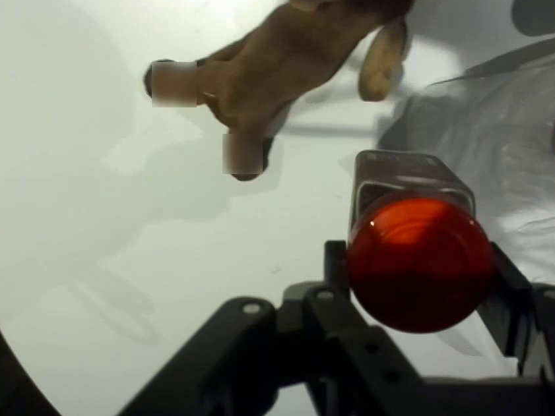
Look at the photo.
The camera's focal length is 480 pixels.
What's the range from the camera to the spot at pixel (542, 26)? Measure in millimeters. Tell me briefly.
The spot at pixel (542, 26) appears at a camera distance of 354 millimeters.
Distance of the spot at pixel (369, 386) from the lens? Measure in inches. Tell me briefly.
From where the picture was taken, the spot at pixel (369, 386) is about 3.3 inches away.
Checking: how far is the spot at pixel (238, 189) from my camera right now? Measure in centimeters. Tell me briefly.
The estimated depth of the spot at pixel (238, 189) from the camera is 43.9 centimeters.
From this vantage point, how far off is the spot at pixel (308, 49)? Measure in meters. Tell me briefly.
From the lens, the spot at pixel (308, 49) is about 0.322 meters away.
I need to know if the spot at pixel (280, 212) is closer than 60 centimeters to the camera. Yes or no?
yes
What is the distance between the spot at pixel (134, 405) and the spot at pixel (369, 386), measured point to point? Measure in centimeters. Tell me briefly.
Between the spot at pixel (134, 405) and the spot at pixel (369, 386), the distance is 4.2 centimeters.
